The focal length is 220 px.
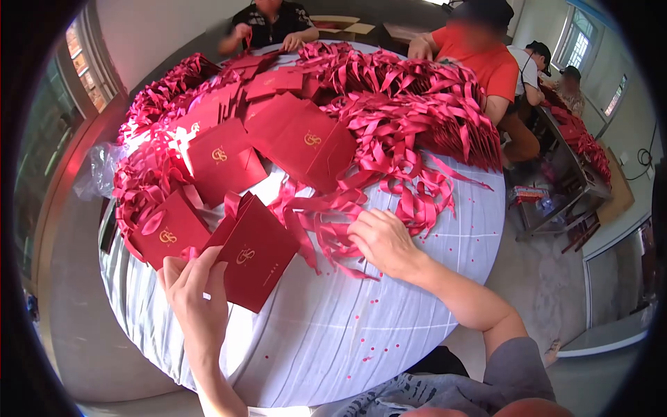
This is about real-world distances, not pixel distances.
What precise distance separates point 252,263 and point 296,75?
460mm

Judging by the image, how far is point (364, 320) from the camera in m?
0.30

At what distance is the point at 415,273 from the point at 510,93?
744 millimetres

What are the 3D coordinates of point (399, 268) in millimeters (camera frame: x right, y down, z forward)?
(79, 79, 284)

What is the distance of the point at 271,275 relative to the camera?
1.015ft

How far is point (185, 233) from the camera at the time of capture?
0.30 metres

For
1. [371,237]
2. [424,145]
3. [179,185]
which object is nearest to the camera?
[371,237]

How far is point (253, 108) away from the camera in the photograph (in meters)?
0.44

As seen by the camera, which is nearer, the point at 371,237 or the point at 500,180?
the point at 371,237

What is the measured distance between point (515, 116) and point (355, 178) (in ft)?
4.89

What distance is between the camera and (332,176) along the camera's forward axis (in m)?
0.39

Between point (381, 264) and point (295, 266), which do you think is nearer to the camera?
point (381, 264)

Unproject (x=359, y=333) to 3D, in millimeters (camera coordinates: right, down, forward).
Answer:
(26, 186, 289)

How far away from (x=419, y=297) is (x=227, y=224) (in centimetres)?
30.5

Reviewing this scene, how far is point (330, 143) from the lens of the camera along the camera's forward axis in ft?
1.27

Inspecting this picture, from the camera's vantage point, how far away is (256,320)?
290mm

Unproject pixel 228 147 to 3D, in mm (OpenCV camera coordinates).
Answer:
(-230, -128, 373)

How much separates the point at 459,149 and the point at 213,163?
521 mm

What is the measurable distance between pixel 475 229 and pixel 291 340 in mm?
397

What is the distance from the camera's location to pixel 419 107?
405mm

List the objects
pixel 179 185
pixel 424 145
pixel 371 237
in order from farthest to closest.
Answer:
pixel 424 145
pixel 179 185
pixel 371 237

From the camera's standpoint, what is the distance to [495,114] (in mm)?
529
